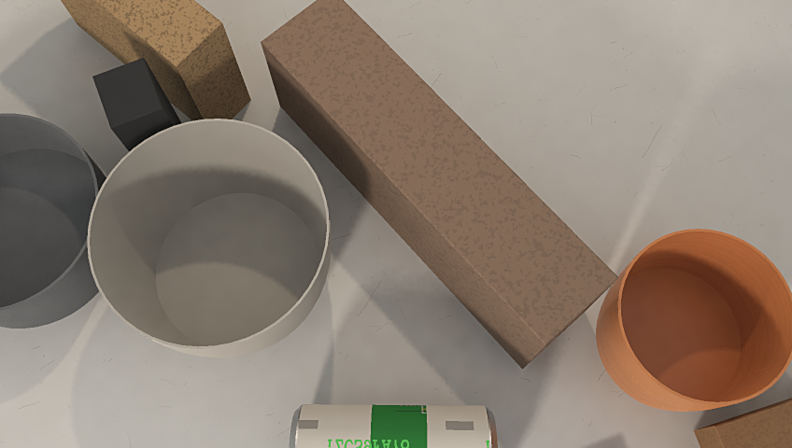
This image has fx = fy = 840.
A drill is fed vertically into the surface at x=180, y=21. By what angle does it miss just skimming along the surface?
90°.
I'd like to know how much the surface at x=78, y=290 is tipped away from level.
88°.
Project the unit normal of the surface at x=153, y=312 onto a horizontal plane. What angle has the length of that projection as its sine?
76°.
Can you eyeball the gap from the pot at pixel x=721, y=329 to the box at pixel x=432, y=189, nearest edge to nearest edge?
0.2 inches.
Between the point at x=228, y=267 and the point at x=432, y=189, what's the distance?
6.6 inches.
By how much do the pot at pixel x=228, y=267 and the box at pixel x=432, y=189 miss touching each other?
1.2 inches.
